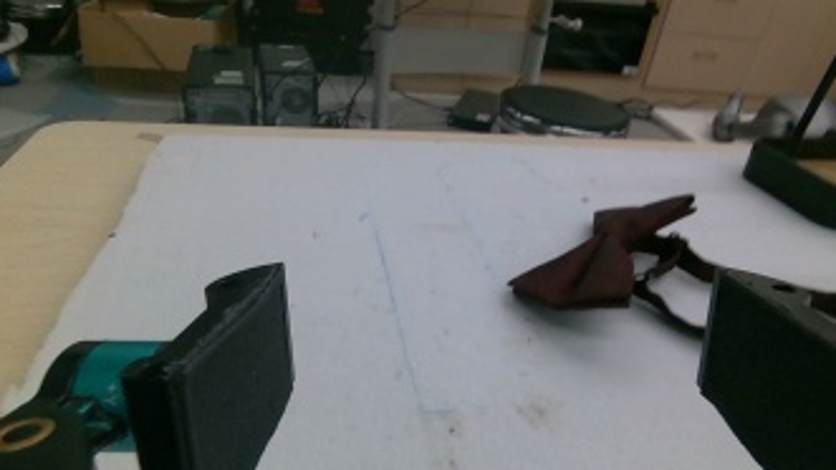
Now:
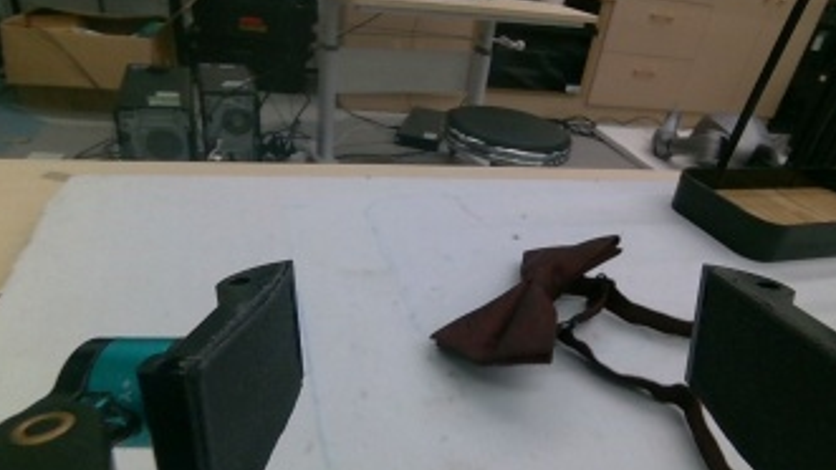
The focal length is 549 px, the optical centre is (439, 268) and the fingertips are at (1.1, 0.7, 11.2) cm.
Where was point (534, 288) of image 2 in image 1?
[610, 240]
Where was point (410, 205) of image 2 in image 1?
[480, 169]
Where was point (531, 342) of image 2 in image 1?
[610, 287]
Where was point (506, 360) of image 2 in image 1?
[584, 304]
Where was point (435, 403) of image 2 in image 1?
[514, 343]
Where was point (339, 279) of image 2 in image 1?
[416, 231]
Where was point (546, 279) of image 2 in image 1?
[622, 232]
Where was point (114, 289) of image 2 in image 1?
[213, 233]
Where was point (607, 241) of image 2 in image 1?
[681, 200]
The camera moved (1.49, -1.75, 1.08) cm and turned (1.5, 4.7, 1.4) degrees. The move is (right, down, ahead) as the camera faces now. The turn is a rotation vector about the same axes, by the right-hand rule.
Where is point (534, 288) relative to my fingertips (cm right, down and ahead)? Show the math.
Same point in image 1: (610, 240)
Lens distortion: small
Without the rotation = (610, 240) rotated by (-1.5, -4.7, -1.4) degrees = (561, 251)
Parallax in y = 251 - 288 = -37 px
Pixels from centre = 251 - 268 = -17 px
Depth = (focal length * move down - pixels from centre * move ahead) / parallax = (549 * (-1.75) - (-17) * 1.08) / (-37) = (-960.75 - (-18.36)) / (-37) = -942.39 / (-37) = 25.5 cm
Right of the camera = (x - centre x) * depth / focal length = (534 - 439) * 25.5 / 549 = 4.4 cm
Down from the camera = (y - centre y) * depth / focal length = (288 - 268) * 25.5 / 549 = 0.9 cm
Offset = (right, down, depth) - fingertips = (4.4, 0.9, 25.5) - (1.1, 0.7, 11.2) = (3.3, 0.2, 14.3) cm
Between the fingers? no
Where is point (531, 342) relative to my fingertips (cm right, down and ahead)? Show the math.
Same point in image 1: (610, 287)
Lens distortion: small
Without the rotation = (610, 287) rotated by (-1.5, -4.7, -1.4) degrees = (562, 297)
Parallax in y = 297 - 342 = -45 px
Pixels from centre = 297 - 268 = 29 px
Depth = (focal length * move down - pixels from centre * move ahead) / parallax = (549 * (-1.75) - 29 * 1.08) / (-45) = (-960.75 - 31.32) / (-45) = -992.07 / (-45) = 22.0 cm
Right of the camera = (x - centre x) * depth / focal length = (531 - 439) * 22.0 / 549 = 3.7 cm
Down from the camera = (y - centre y) * depth / focal length = (342 - 268) * 22.0 / 549 = 3.0 cm
Offset = (right, down, depth) - fingertips = (3.7, 3.0, 22.0) - (1.1, 0.7, 11.2) = (2.6, 2.3, 10.8) cm
Between the fingers? no
